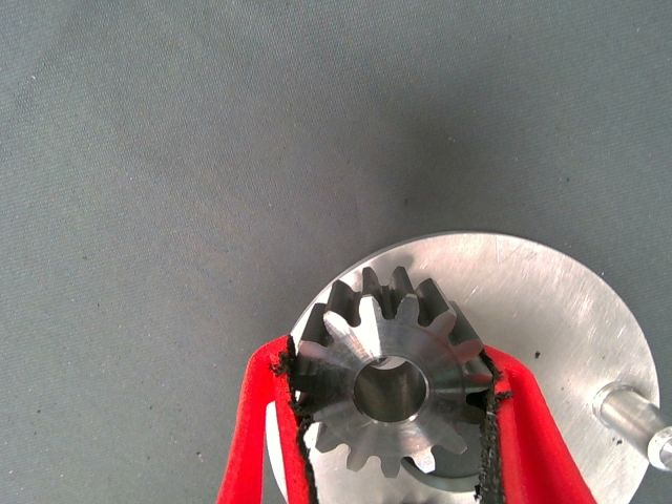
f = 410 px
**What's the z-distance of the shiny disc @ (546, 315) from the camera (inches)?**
5.2 in

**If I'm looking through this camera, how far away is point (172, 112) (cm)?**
12.5 cm

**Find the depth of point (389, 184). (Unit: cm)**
13.0 cm

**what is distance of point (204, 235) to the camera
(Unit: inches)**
5.2 in

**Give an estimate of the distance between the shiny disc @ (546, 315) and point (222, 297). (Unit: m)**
0.107 m

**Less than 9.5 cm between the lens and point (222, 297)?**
No

